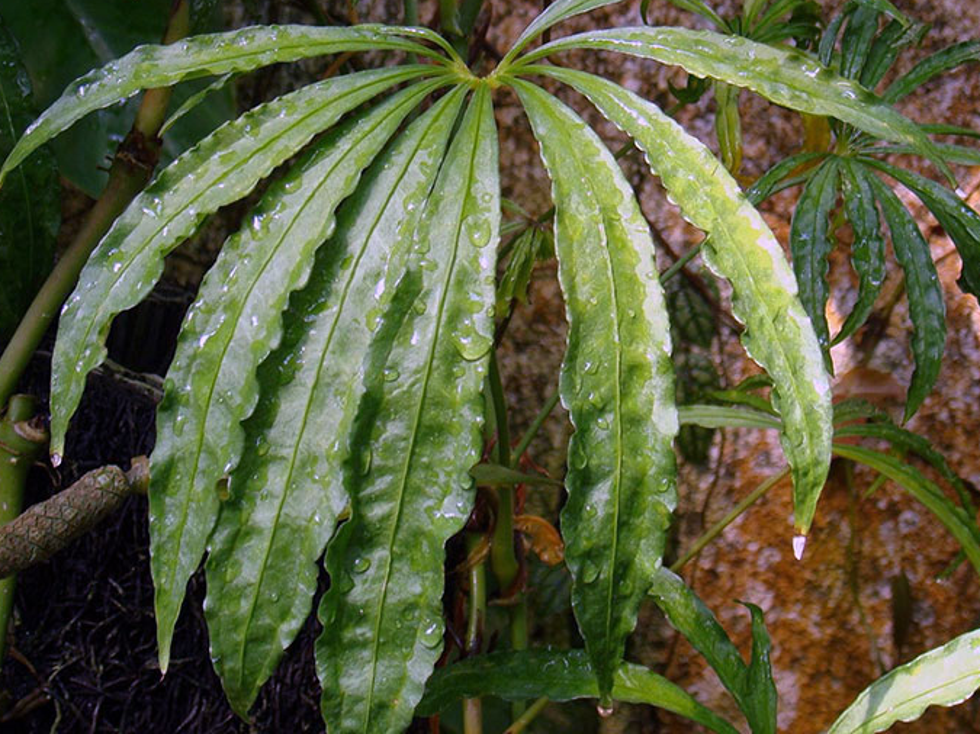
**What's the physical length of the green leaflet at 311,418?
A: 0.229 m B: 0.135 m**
B: 0.135 m

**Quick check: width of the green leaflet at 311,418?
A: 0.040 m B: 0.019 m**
B: 0.019 m

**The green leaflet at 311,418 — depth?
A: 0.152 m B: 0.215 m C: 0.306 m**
C: 0.306 m

